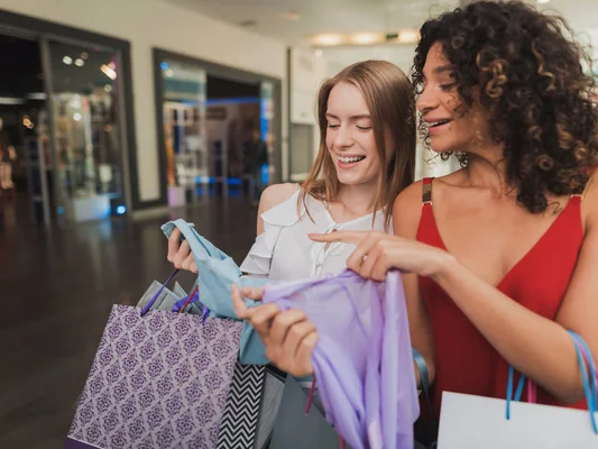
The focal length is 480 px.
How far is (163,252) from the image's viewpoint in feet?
19.2

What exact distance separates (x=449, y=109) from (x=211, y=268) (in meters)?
0.59

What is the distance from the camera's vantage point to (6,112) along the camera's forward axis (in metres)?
16.9

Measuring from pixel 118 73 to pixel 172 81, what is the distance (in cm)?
150

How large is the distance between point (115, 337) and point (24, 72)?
14.2m

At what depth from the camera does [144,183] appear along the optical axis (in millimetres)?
8587

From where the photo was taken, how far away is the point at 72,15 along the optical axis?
695 cm

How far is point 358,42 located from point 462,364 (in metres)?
12.2

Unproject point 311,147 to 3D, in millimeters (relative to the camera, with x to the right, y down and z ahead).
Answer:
(400, -2467, 15479)

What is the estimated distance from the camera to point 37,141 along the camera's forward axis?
7.64m

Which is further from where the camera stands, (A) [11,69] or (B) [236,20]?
(A) [11,69]

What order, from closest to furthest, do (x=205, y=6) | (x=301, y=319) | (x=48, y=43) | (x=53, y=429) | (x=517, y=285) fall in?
(x=301, y=319)
(x=517, y=285)
(x=53, y=429)
(x=48, y=43)
(x=205, y=6)

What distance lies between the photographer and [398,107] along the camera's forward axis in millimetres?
1355

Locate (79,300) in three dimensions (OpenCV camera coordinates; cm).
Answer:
(-186, 64, 412)

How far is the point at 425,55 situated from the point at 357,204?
1.63 feet

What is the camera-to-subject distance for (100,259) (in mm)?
5485

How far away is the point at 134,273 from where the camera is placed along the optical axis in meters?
4.91

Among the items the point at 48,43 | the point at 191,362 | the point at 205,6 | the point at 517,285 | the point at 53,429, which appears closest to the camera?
the point at 517,285

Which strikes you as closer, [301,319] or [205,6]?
[301,319]

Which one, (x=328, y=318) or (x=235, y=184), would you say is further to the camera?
(x=235, y=184)

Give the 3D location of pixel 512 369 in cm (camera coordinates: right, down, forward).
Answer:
(36, 24, 80)

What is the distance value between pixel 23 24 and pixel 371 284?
705 cm

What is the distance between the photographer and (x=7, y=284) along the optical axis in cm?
460
